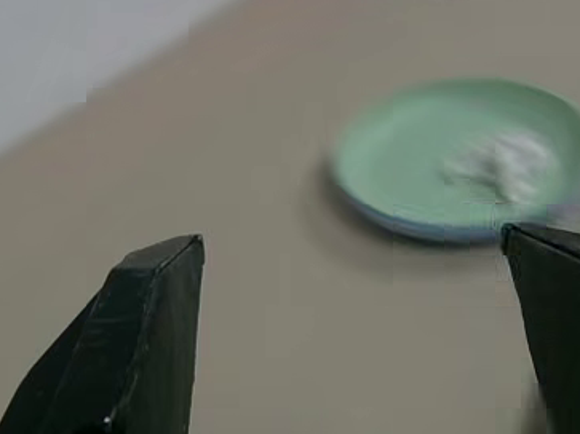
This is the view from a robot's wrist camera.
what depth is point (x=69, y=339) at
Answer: 6.9 centimetres
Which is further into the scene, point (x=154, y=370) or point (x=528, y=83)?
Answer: point (x=528, y=83)
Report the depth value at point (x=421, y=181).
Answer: 43.9 centimetres
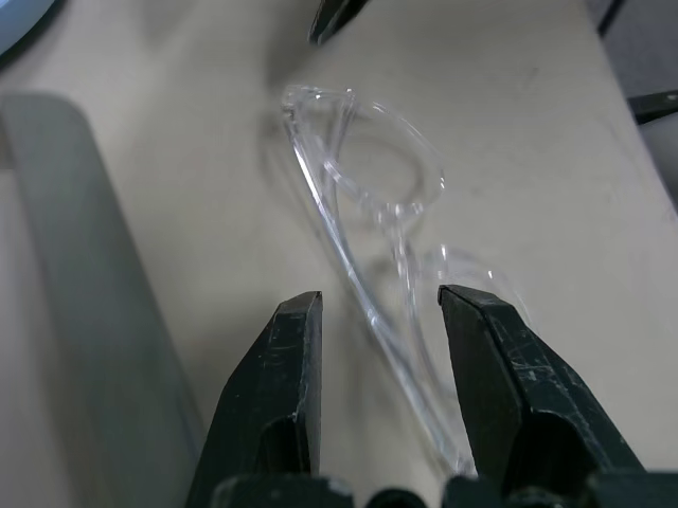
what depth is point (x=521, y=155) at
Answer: 14.7 centimetres
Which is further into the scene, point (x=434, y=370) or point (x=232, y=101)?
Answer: point (x=232, y=101)
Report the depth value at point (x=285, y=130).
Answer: 14.8 centimetres
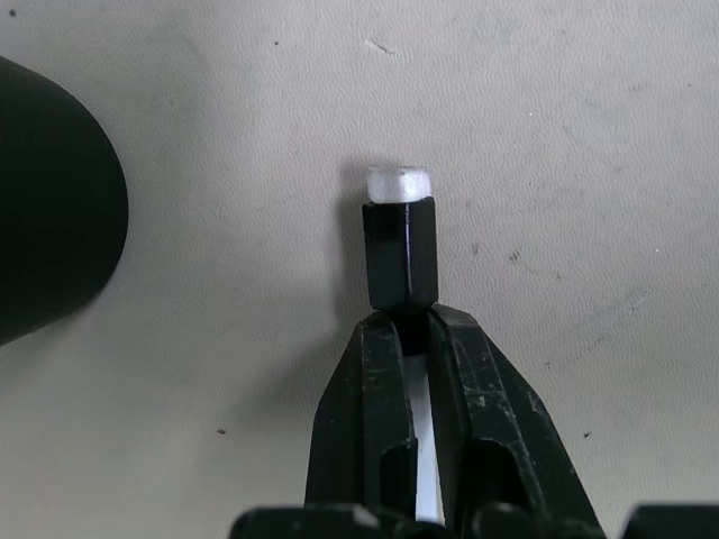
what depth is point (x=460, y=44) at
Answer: 9.2 centimetres
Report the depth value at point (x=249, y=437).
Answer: 11.1 centimetres
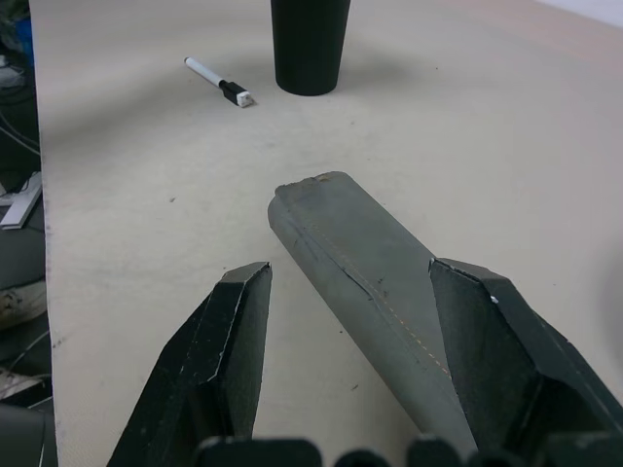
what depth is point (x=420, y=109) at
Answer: 33.0 centimetres
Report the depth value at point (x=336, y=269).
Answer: 16.5 centimetres
